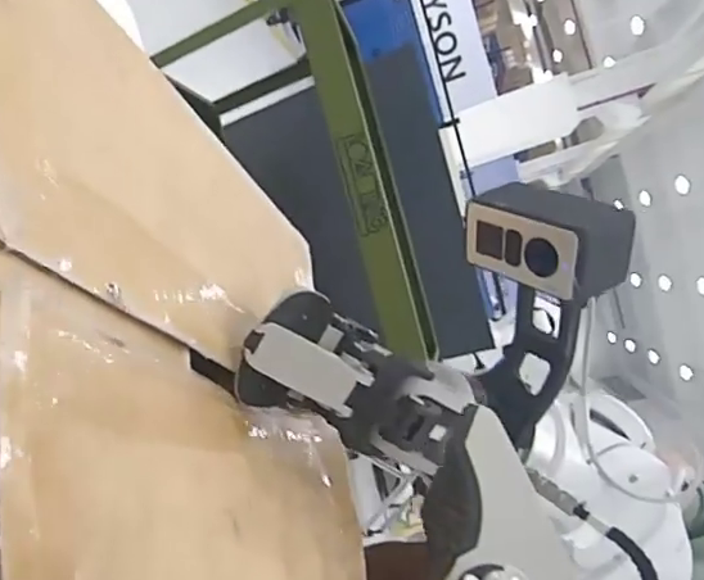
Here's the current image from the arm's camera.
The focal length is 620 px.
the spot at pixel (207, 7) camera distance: 3.51 m
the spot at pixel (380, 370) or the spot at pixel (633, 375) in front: the spot at pixel (380, 370)
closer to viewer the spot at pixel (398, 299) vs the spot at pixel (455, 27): the spot at pixel (398, 299)
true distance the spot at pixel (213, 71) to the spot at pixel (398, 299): 2.55 m
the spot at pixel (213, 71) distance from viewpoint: 3.20 m
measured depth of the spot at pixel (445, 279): 1.56 m
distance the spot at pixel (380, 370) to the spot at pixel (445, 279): 1.29 m
